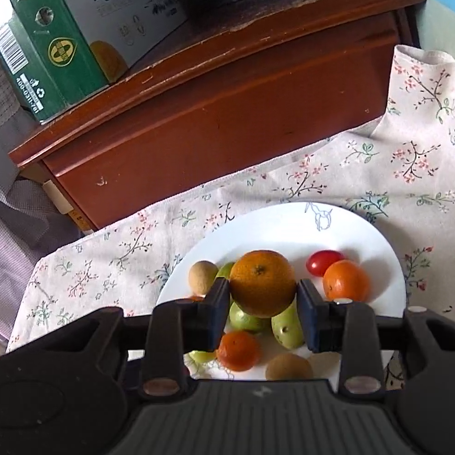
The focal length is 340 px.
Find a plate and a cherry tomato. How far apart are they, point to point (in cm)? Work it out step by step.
Plate: at (294, 229), depth ≈ 29.7 cm
Cherry tomato: at (320, 261), depth ≈ 24.8 cm
Offset across the image ≈ 2.5 cm
Depth offset = 29.7 - 24.8 = 4.9 cm
Distance = sqrt(offset across the image^2 + depth offset^2) = sqrt(2.5^2 + 4.9^2) = 5.5 cm
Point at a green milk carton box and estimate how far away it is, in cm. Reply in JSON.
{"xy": [70, 3], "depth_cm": 24.4}
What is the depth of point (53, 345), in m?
0.066
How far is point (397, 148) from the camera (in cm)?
31.9
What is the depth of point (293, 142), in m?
0.370
